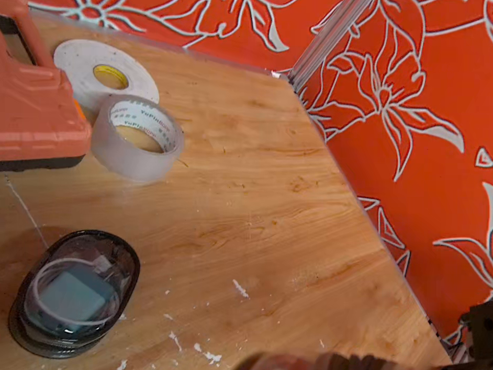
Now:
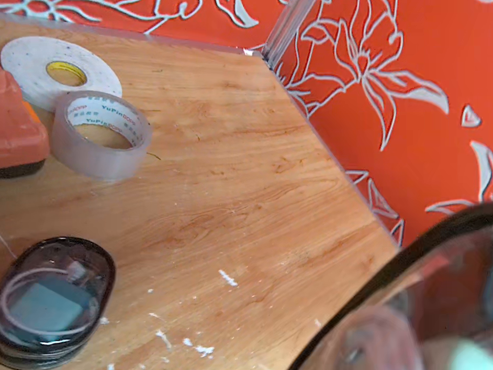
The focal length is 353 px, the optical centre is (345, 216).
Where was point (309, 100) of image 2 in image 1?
[329, 125]
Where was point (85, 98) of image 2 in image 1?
[127, 102]
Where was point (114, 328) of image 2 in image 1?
[131, 325]
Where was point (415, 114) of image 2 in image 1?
[430, 149]
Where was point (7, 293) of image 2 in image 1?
[38, 278]
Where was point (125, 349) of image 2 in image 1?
[139, 347]
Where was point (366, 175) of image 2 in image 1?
[377, 203]
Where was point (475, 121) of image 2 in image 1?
[489, 163]
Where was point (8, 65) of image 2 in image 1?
[60, 64]
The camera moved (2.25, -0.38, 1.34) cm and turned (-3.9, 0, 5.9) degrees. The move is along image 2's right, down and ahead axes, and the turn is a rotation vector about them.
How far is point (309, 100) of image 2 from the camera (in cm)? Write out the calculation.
Same point in image 1: (329, 125)
Lens distortion: small, but non-square pixels can throw off triangulation
Estimated depth ≈ 87.9 cm
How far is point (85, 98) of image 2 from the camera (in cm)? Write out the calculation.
Same point in image 1: (127, 102)
Lens distortion: small, but non-square pixels can throw off triangulation
Estimated depth ≈ 41.0 cm
